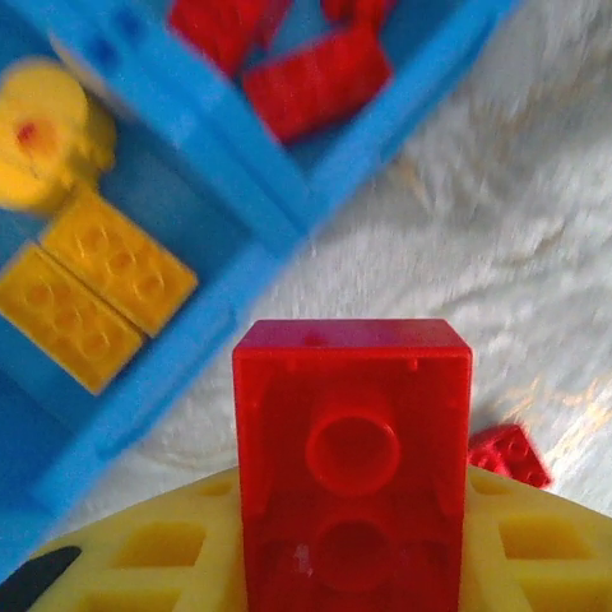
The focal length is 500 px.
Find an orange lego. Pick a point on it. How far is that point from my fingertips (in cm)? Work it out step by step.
Where the fingertips would meet: at (348, 494), depth ~ 9.3 cm
Orange lego: at (89, 341), depth ~ 21.6 cm
Ahead = object depth - fingertip depth = 21.6 - 9.3 = 12.3 cm
Right of the fingertips ~ -11.0 cm
Down from the fingertips ~ -2.0 cm
Distance = sqrt(ahead**2 + right**2 + down**2) = sqrt(12.3**2 + (-11.0)**2 + (-2.0)**2) = 16.6 cm
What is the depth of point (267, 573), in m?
0.07
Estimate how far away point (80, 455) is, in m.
0.18
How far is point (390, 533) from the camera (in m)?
0.07
